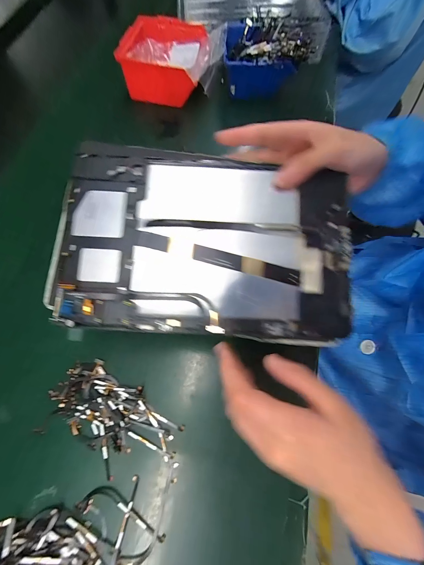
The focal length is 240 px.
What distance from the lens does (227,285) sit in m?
0.203

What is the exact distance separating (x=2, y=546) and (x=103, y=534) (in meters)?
0.083

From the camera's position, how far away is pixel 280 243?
20.9cm

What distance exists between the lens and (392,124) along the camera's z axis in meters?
0.225

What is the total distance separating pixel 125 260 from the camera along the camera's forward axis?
20.2 cm

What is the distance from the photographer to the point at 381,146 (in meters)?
0.211

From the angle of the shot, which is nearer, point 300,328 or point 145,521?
point 300,328

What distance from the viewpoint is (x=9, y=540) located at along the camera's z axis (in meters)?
0.211

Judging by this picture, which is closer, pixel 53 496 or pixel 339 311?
pixel 339 311

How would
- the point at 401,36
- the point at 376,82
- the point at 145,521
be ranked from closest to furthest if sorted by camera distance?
the point at 145,521 → the point at 401,36 → the point at 376,82

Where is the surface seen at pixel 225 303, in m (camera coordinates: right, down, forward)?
(0.011, 0.018, 0.201)

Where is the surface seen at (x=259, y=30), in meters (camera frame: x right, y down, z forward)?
(0.079, -0.417, 0.395)

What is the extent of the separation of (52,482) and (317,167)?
380 mm

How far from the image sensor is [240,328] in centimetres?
19.7

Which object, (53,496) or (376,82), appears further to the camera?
(376,82)

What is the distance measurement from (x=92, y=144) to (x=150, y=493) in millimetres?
329

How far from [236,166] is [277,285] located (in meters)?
0.113

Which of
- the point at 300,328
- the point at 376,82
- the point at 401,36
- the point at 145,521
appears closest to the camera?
the point at 300,328

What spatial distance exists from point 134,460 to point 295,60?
56.7 cm

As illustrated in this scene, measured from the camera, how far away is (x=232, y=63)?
0.364 meters

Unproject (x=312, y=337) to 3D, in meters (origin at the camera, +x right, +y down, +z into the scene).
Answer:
(0.083, 0.046, 0.198)

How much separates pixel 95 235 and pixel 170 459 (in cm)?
22.5

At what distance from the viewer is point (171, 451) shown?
0.786ft
